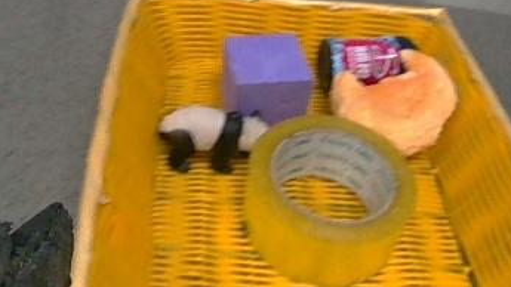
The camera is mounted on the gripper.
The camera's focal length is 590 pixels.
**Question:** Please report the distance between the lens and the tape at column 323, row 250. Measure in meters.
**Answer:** 0.350 meters

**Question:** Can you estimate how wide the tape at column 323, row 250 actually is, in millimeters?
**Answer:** 100 millimeters

